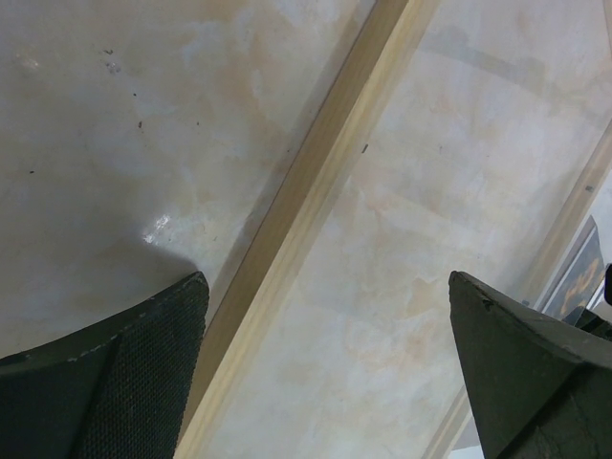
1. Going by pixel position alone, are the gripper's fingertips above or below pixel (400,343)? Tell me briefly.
The gripper's fingertips appear above pixel (400,343) in the photo.
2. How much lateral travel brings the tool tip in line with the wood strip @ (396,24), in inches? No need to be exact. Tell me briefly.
About 1 inch to the right.
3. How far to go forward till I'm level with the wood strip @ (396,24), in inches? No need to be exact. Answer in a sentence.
The wood strip @ (396,24) is 3 inches ahead.
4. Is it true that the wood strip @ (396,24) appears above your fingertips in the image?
Yes.
